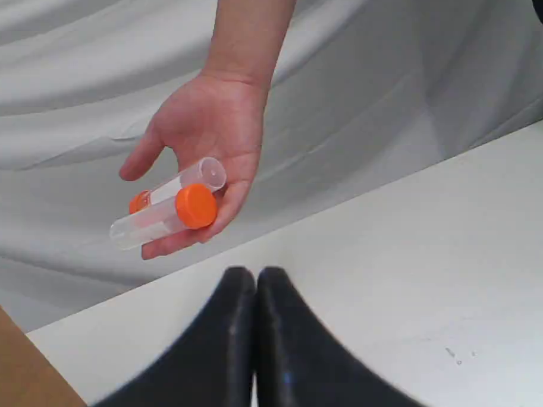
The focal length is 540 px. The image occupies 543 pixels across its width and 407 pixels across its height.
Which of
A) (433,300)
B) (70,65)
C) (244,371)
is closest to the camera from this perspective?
(244,371)

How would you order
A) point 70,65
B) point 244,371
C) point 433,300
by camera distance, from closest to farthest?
point 244,371 → point 433,300 → point 70,65

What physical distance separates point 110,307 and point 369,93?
0.423m

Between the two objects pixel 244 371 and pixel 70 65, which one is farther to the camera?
pixel 70 65

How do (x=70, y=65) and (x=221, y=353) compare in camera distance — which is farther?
(x=70, y=65)

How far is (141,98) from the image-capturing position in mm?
649

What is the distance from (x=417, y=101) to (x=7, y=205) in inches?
21.41

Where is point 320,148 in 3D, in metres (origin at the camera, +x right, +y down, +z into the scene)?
(0.065, -0.073, 0.716)

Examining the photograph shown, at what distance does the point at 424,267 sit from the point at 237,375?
0.408m

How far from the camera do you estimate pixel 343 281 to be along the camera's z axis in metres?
0.494

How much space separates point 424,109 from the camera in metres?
0.718

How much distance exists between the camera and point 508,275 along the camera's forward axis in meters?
0.408

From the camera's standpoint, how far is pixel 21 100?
624 millimetres

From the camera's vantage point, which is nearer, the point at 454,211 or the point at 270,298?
the point at 270,298

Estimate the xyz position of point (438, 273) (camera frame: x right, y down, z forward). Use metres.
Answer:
(0.134, 0.056, 0.446)

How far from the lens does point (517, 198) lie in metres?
0.486

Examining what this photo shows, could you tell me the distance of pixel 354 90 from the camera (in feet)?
2.256

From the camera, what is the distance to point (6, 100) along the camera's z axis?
0.621m

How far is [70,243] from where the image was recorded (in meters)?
0.719

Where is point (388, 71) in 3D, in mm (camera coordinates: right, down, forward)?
(149, -168, 686)

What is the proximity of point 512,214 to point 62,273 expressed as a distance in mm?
564

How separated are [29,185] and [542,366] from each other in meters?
0.588

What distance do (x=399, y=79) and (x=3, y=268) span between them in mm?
576
